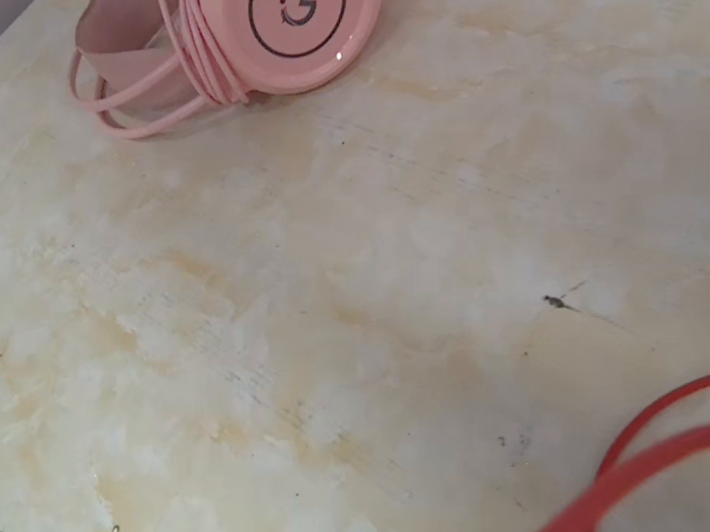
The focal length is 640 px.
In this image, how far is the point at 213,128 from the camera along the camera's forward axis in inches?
15.57

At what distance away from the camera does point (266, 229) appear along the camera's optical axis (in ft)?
1.105

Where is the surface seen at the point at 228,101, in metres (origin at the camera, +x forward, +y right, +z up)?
(0.368, -0.075, 0.087)

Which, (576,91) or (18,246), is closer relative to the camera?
(576,91)

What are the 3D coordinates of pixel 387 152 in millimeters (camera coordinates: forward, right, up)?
(343, 13, 54)

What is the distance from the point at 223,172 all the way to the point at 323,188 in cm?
6.8

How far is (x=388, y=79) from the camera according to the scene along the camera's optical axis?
1.219 feet

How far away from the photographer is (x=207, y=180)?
1.218 feet

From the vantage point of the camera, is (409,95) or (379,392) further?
(409,95)

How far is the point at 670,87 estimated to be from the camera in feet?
1.033

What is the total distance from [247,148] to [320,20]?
7.6cm

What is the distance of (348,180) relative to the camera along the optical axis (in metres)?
0.339

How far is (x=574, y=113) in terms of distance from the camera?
322mm

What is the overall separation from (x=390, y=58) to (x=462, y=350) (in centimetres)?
18.1

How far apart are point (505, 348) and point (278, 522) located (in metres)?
0.112

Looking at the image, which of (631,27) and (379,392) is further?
(631,27)

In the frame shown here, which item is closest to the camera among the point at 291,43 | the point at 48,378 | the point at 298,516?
the point at 298,516

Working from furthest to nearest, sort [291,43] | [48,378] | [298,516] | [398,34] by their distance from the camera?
1. [398,34]
2. [291,43]
3. [48,378]
4. [298,516]

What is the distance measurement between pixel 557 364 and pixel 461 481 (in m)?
0.057

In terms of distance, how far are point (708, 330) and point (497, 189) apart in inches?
4.01

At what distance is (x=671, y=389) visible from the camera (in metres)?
0.243

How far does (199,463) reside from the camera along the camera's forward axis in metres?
0.273

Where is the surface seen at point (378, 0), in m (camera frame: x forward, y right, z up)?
(0.358, 0.009, 0.131)
